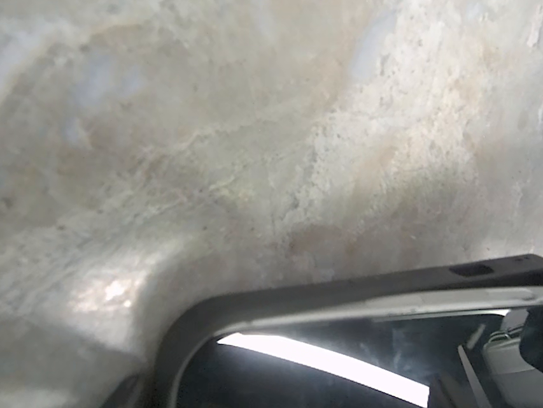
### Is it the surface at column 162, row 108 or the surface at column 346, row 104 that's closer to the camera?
surface at column 162, row 108

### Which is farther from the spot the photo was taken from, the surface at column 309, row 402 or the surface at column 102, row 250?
surface at column 309, row 402

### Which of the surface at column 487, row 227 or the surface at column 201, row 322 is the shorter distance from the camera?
surface at column 201, row 322

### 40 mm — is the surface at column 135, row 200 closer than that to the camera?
nope

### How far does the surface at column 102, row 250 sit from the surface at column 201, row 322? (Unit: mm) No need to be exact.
26

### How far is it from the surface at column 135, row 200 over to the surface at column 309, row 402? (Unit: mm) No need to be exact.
63

